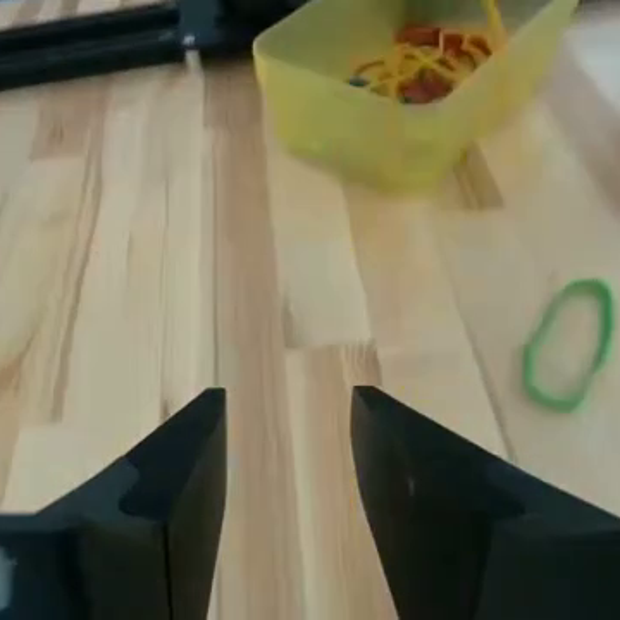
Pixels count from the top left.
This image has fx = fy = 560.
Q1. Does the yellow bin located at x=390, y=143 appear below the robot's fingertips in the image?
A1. No.

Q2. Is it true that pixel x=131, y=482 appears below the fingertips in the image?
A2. Yes.

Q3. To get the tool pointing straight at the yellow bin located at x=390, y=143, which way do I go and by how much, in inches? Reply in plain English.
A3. The gripper is lined up with the yellow bin once it moves 2.7 in to the right and 1.6 in up.

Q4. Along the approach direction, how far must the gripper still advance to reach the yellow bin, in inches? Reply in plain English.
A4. The forward distance from the fingertips along the tool axis to the yellow bin is 8.5 in.

